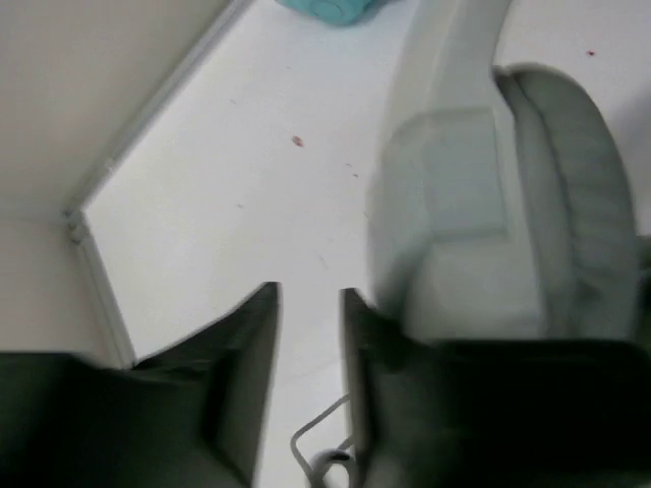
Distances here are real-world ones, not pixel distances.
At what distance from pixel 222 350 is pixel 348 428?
33.1cm

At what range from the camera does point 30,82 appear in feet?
1.606

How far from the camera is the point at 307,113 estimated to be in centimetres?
43.2

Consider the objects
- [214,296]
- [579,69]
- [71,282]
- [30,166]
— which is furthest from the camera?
[71,282]

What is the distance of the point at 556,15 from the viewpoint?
0.321 m

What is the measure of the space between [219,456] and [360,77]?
397 mm

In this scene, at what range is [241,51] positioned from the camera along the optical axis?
0.489 metres

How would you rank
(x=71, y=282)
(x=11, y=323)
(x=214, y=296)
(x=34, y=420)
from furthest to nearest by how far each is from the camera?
(x=71, y=282) > (x=11, y=323) > (x=214, y=296) > (x=34, y=420)

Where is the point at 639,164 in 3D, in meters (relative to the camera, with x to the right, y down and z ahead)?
(0.228, -0.061, 0.286)

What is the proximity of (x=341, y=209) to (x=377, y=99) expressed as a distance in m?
0.115

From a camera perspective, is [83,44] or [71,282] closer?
[83,44]

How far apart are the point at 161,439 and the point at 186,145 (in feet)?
1.707

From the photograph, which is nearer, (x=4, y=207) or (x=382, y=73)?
(x=382, y=73)

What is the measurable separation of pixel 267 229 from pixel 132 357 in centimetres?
27.7

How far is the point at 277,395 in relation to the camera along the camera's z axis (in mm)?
418

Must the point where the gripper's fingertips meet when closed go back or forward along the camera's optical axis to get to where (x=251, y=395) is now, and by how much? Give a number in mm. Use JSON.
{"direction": "back", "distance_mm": 50}

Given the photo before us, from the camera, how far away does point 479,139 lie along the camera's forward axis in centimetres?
9.0

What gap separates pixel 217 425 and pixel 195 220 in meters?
0.460

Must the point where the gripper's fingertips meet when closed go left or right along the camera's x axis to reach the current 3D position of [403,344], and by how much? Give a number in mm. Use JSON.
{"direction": "right", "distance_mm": 23}

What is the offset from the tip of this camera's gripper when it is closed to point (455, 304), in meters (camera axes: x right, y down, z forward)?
(0.035, -0.004, -0.060)

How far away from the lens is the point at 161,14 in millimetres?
499

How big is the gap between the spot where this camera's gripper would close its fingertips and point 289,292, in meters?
0.276

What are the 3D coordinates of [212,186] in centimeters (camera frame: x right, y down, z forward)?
(-14.0, -7.5, 49.2)

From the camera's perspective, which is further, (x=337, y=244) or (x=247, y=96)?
(x=247, y=96)

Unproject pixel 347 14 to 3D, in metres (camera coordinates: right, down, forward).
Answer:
(0.022, -0.229, 0.389)

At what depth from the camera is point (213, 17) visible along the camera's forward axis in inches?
20.71

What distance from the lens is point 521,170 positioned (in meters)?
0.087
